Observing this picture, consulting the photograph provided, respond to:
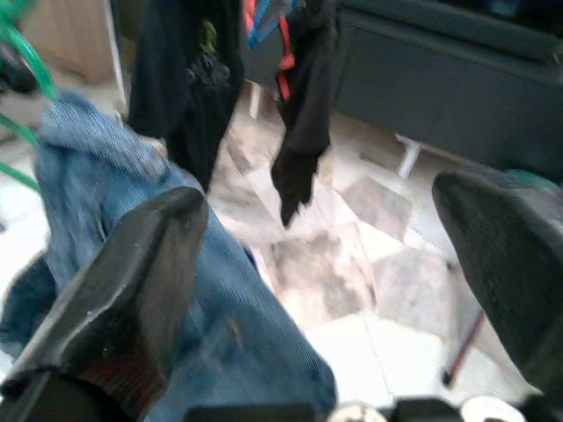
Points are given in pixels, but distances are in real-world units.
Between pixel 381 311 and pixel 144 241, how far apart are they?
0.975 metres

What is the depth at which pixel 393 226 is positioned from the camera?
1.195 meters

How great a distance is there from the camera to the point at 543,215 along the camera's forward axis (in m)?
0.065

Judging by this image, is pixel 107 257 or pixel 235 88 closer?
pixel 107 257

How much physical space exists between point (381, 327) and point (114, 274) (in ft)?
3.136

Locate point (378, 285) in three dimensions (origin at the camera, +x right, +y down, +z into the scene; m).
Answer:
(0.279, 0.231, 1.013)

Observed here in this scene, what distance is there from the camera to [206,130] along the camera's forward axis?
0.972 metres

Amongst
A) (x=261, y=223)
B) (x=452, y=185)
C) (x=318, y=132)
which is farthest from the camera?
(x=261, y=223)

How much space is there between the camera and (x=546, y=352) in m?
0.064

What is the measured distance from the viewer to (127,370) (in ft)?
0.203

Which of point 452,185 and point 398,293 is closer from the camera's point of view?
point 452,185

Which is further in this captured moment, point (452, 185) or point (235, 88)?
point (235, 88)

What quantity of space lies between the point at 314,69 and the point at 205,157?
18.95 inches

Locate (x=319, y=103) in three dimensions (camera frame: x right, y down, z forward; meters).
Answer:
(0.069, -0.183, 0.637)

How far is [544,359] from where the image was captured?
6.4 centimetres

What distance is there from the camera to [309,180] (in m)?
0.844

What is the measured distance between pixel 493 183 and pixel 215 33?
2.822ft

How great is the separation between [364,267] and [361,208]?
0.257 m

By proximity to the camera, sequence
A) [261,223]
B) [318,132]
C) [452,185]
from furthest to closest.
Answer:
[261,223] > [318,132] > [452,185]

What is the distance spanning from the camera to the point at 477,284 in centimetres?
8.4

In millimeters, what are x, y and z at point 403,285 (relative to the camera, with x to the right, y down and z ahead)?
(354, 235, 1026)

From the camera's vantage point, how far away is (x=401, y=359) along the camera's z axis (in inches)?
34.01

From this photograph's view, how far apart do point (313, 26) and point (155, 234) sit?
0.618 m
